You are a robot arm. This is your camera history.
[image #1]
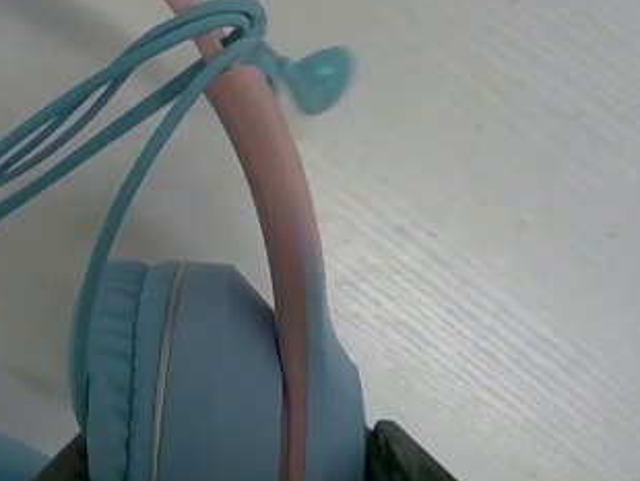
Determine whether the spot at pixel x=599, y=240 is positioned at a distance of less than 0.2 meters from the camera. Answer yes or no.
No
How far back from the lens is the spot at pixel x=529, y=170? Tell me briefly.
The camera is 0.305 meters from the spot at pixel x=529, y=170.
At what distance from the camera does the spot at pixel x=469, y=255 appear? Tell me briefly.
Somewhere near 0.304 meters.
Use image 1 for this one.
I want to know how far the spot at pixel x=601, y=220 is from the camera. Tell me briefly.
About 0.308 meters.
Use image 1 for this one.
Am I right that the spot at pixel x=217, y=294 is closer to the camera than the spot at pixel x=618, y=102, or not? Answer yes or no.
Yes
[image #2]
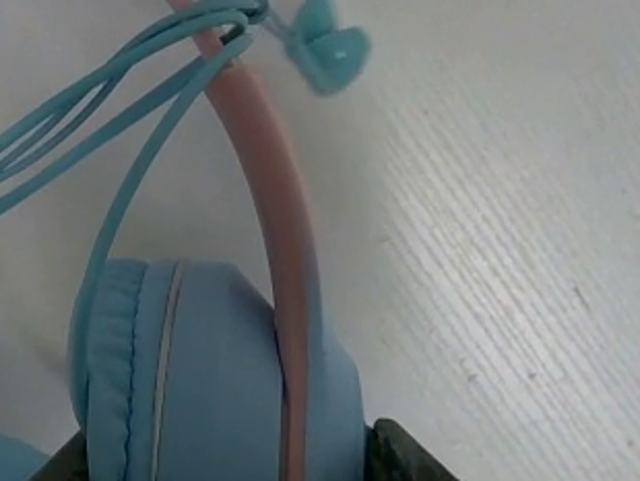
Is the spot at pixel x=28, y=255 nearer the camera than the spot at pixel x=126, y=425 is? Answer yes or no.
No
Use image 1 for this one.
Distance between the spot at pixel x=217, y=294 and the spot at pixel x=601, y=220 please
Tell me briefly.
It's about 0.213 meters.
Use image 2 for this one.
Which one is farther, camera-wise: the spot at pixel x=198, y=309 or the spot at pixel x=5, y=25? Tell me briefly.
The spot at pixel x=5, y=25, it's more distant.
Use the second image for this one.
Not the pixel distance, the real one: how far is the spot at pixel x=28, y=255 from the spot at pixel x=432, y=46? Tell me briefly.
Looks like 0.152 meters.
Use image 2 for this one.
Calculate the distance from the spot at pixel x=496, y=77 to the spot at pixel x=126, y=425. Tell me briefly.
About 0.187 meters, straight-line.
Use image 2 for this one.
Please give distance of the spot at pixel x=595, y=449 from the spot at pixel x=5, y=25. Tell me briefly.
I get 0.242 meters.
